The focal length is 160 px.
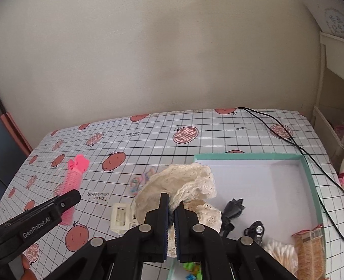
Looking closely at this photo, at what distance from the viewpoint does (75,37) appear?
0.43 meters

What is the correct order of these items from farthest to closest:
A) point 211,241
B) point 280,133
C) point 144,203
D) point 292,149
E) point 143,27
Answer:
point 143,27 > point 280,133 > point 292,149 > point 144,203 > point 211,241

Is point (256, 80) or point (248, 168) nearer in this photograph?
point (248, 168)

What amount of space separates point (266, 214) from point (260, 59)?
423 millimetres

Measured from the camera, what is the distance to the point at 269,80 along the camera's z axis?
1.324ft

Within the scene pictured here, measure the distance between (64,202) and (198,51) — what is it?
48.2cm

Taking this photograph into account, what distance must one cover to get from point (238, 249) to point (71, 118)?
889 millimetres

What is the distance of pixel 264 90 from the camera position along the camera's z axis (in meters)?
0.43

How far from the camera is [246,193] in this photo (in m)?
0.23

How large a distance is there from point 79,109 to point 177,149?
584 millimetres

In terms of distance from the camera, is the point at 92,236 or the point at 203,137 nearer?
the point at 92,236

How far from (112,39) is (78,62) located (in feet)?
0.65

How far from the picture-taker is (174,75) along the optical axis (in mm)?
481

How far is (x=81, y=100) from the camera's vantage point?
0.63 metres

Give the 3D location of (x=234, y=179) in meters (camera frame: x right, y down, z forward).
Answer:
(0.114, 0.070, 0.261)

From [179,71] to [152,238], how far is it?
488mm

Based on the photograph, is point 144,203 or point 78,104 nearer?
point 144,203

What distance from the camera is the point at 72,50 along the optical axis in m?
0.47

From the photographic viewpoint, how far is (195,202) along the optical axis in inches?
4.73

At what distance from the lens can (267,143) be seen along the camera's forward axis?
1.025 ft

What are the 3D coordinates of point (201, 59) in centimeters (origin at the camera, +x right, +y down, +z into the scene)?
(9.0, -25.0, 42.7)

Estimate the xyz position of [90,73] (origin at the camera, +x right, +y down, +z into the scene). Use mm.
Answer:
(-327, -279, 529)

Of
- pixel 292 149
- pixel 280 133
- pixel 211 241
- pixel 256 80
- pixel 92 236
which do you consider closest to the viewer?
pixel 211 241
